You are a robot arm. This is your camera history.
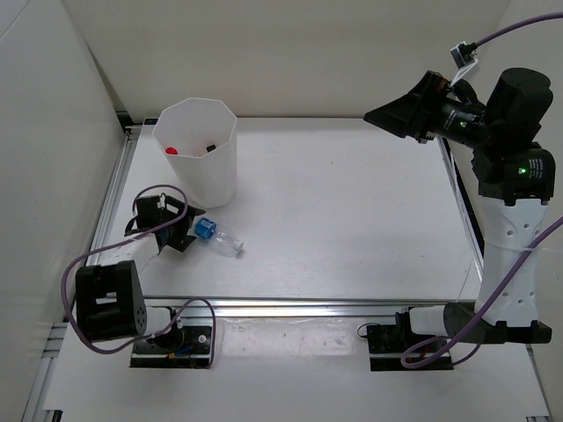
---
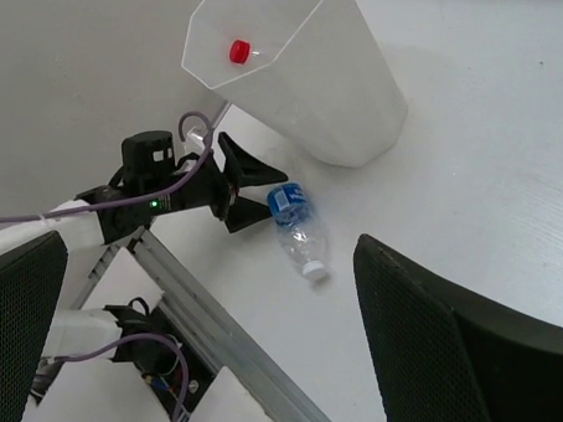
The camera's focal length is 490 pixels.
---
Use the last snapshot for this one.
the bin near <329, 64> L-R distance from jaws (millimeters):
right: 117
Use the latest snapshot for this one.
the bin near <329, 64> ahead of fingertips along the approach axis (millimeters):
375
